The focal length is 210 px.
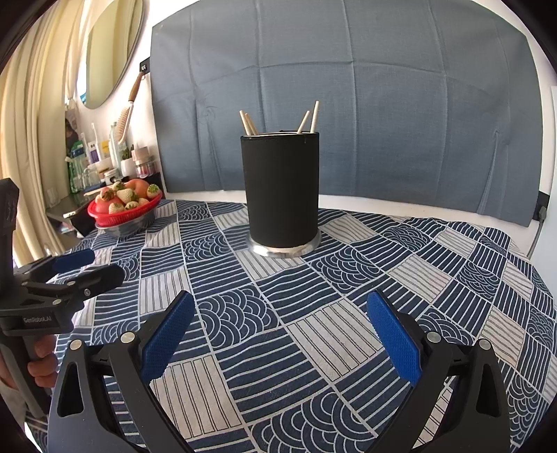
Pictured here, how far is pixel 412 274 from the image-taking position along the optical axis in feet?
0.772

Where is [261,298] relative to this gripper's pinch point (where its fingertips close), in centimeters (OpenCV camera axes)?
(-1.8, 3.5, 9.5)

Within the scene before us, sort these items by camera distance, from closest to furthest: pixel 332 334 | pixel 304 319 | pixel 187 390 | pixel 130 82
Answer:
pixel 187 390 → pixel 332 334 → pixel 304 319 → pixel 130 82

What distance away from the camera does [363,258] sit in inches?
10.74

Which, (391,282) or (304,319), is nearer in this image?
(304,319)

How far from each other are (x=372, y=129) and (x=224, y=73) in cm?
36.7

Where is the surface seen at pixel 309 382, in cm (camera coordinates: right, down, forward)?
(2.5, 11.8, 13.7)

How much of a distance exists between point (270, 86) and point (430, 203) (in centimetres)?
44.5

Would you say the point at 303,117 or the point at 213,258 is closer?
the point at 213,258

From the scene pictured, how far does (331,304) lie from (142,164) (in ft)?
2.155

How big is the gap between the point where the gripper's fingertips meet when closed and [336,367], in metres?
0.090

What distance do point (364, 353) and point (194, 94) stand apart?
0.626m

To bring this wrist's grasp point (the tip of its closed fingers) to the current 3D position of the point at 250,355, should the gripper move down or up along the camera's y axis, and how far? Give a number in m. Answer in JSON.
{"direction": "down", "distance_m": 0.070}

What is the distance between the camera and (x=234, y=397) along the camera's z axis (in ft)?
0.416

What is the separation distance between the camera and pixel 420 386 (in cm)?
3.9

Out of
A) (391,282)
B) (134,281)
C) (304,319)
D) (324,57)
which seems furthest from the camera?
(324,57)

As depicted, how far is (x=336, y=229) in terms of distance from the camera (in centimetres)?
35.2

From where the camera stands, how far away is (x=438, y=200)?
1.268ft

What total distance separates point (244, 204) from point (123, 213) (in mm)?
259

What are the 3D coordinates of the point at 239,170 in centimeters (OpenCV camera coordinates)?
(-9.6, -15.3, 51.9)

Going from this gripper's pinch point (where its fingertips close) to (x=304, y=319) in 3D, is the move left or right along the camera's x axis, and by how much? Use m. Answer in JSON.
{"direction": "right", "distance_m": 0.025}

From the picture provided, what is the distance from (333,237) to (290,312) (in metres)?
0.163

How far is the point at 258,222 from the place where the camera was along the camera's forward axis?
0.948ft

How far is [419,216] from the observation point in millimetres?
378

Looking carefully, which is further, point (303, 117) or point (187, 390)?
point (303, 117)

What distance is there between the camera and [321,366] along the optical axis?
5.87 inches

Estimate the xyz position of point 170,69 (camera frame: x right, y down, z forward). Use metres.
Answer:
(-0.311, -0.468, 0.428)
